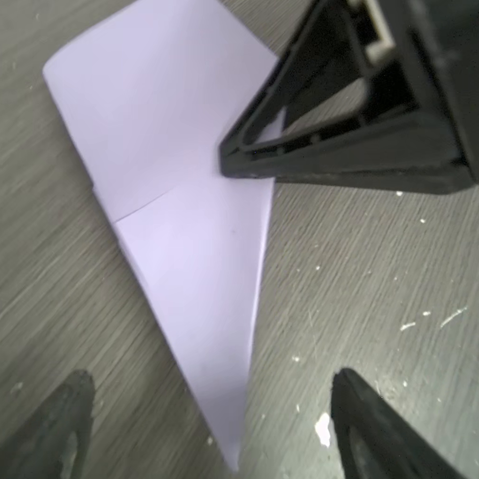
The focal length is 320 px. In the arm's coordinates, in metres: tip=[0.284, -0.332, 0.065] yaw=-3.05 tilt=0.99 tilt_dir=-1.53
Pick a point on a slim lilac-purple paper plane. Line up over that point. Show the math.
Slim lilac-purple paper plane: at (152, 82)
Spot straight below the gripper: (199, 395)
Gap right in the picture ≈ -0.026 m
Gap up in the picture ≈ 0.131 m
Picture right, in the arm's axes = (cos(yaw), sin(yaw)) = (cos(-3.05), sin(-3.05)) = (-0.996, -0.091)
Picture up, in the arm's axes = (-sin(yaw), cos(yaw)) = (0.091, -0.996)
Move = gap right × picture right + gap up × picture up = -0.026 × (-0.996, -0.091) + 0.131 × (0.091, -0.996) = (0.038, -0.128) m
Target = tip + move = (0.284, -0.332) + (0.038, -0.128) = (0.322, -0.460) m
Distance to move = √(0.038² + (-0.128)²) = 0.134 m
Lined up to begin with (within 0.02 m)? 0.134 ≥ 0.02, so no
